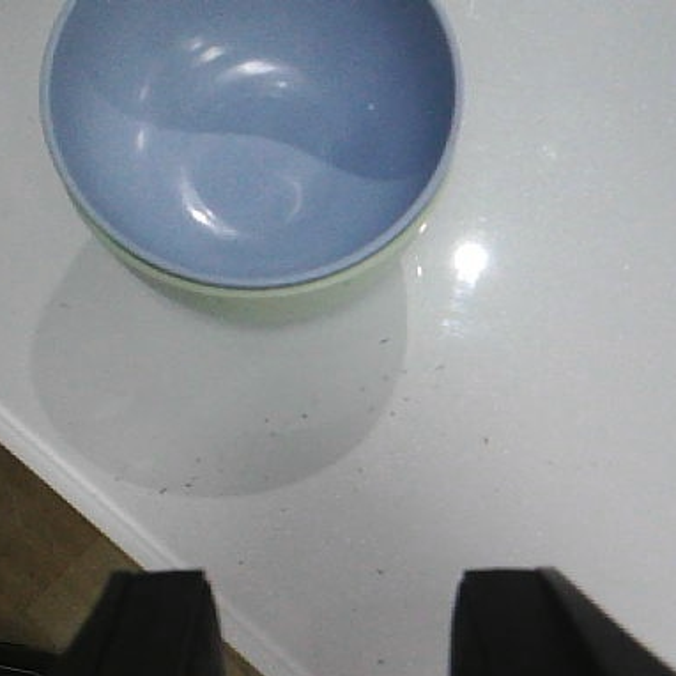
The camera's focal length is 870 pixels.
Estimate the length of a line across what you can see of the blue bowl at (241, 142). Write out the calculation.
True span ≈ 12.9 cm
Edges: (48, 145), (450, 145)
Span in the image = 450 - 48 = 402 px
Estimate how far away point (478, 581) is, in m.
0.106
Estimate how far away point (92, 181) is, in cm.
29.5
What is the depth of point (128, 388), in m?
0.324
